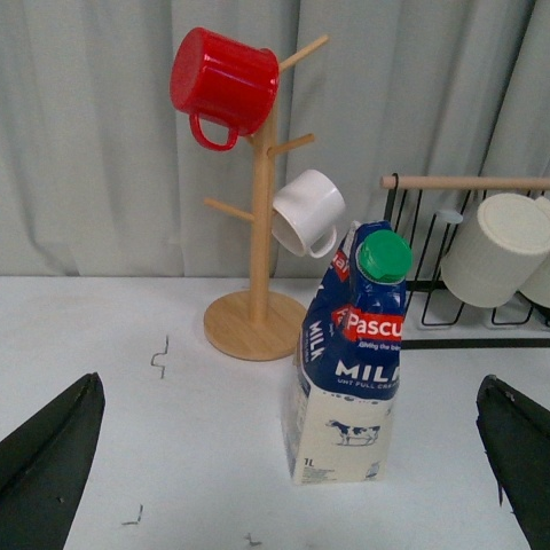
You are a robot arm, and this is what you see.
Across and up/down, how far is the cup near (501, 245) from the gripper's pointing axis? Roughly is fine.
Right: 23cm; down: 11cm
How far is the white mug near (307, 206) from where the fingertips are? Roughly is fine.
38cm
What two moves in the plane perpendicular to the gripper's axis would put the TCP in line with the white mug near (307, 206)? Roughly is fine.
Right: 6cm; down: 10cm
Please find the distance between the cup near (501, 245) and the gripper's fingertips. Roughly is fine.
39cm
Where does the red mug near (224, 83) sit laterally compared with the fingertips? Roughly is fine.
Left: 2cm
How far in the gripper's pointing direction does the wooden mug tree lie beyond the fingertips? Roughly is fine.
35cm
